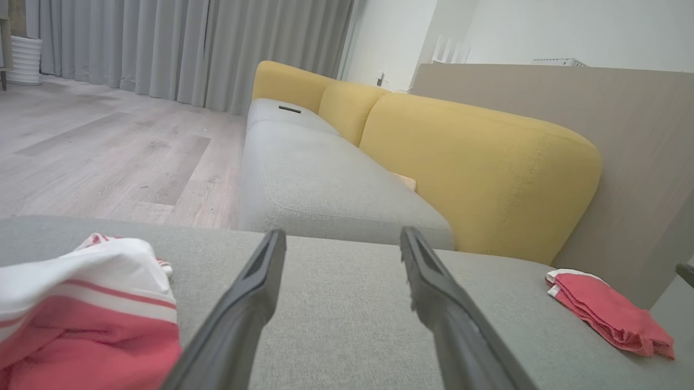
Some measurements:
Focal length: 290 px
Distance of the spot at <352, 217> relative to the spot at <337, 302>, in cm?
Close to 38.6 centimetres.
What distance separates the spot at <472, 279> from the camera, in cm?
46.4 centimetres.
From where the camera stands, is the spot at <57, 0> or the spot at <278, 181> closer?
The spot at <278, 181> is closer.
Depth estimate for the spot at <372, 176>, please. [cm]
97.7 centimetres.
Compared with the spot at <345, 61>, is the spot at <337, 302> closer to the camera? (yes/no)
Yes.
